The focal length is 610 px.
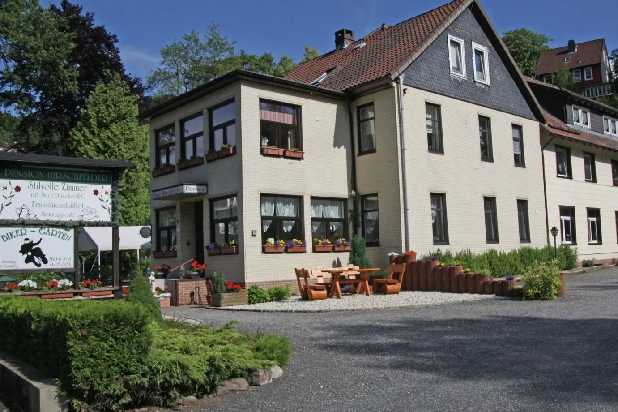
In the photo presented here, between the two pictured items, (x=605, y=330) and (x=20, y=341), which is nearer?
(x=20, y=341)

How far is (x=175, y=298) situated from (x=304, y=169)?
5.35 m

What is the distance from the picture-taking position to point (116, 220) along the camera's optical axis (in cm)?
992

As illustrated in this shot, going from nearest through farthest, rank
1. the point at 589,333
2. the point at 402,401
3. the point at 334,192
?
the point at 402,401, the point at 589,333, the point at 334,192

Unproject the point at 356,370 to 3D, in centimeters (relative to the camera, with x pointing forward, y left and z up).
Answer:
(735, -58, -198)

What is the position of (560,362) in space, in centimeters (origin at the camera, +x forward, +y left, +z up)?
(732, -306, -190)

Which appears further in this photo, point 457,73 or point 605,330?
point 457,73

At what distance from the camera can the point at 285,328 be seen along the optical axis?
11.0 metres

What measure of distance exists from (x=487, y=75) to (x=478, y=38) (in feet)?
4.58

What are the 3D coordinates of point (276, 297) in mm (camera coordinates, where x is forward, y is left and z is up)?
(16334, 860, -2449)

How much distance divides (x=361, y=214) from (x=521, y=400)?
45.6 feet

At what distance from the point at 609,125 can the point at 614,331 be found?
977 inches

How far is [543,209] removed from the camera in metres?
24.1

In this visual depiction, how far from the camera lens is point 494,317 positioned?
1154 centimetres

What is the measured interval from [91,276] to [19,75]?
1063 cm

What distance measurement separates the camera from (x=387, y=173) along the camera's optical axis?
1877 cm

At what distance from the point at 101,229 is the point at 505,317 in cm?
1424

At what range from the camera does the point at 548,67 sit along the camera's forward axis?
78.3 meters

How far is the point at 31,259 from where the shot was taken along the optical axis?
377 inches

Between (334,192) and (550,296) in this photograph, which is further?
(334,192)

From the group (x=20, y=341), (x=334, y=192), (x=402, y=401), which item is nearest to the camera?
(x=402, y=401)

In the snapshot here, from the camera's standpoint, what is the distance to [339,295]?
15539 millimetres

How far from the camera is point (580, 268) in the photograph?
990 inches
